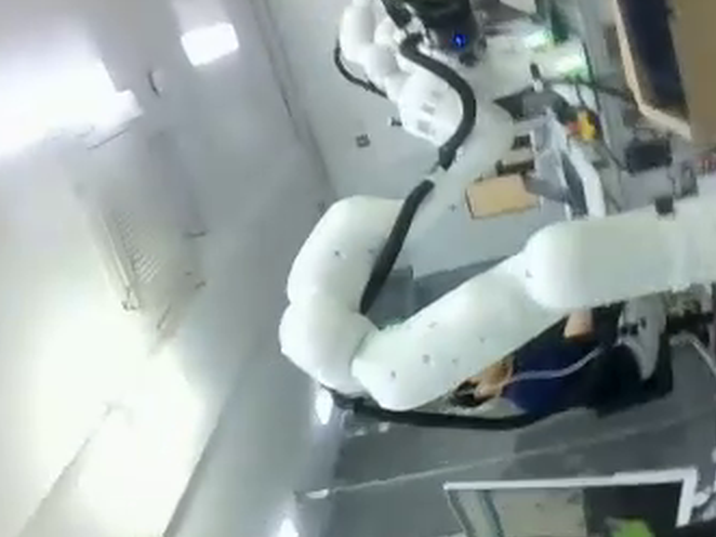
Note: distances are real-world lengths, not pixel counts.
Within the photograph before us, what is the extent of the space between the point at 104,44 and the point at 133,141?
47.3 centimetres

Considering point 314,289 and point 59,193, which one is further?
point 59,193

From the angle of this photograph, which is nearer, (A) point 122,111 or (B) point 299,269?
(B) point 299,269

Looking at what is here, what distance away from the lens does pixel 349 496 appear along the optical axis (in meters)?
4.056

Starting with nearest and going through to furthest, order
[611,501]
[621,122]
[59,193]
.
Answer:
[611,501] → [621,122] → [59,193]

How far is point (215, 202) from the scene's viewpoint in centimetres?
398.0

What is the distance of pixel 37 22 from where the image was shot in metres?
2.768

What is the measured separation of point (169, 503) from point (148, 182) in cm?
139.7

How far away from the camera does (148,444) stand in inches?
106.91

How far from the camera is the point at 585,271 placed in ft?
2.974

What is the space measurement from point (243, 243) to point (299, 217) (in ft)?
3.544

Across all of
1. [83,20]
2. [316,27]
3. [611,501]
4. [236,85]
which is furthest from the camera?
[316,27]

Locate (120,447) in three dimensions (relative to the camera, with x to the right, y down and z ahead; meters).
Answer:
(-0.827, 0.611, 2.553)

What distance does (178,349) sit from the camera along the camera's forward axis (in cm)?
316.8

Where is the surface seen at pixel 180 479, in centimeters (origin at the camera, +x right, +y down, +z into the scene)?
(-68.9, 81.1, 287.1)

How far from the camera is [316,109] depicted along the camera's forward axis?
5910 mm

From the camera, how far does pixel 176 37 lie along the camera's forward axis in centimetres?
405.7

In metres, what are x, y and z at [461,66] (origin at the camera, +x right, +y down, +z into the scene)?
(0.147, -0.289, 1.074)

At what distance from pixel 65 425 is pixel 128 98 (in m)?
1.629

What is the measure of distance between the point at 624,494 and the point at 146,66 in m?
3.225

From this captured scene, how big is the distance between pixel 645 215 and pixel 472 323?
26.1cm

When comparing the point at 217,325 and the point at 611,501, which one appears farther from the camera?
the point at 217,325

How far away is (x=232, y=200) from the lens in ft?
13.741
